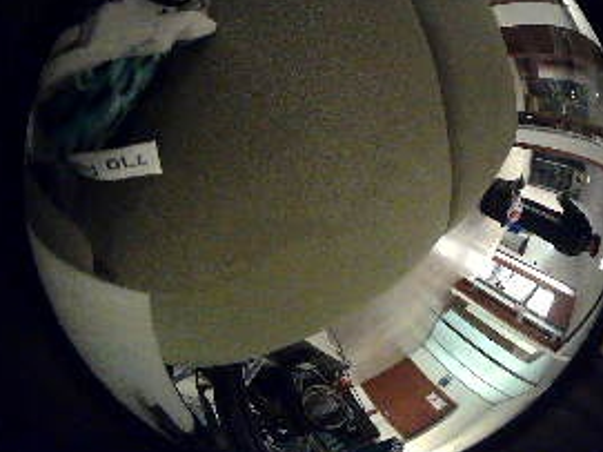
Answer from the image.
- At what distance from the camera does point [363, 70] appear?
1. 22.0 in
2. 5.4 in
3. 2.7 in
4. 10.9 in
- 3
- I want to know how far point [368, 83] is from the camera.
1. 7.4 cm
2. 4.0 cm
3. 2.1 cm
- 1
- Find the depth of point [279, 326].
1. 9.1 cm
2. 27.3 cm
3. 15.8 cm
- 3
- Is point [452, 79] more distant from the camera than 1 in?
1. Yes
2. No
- 1
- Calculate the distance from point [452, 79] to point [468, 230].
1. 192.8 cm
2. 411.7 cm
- 1
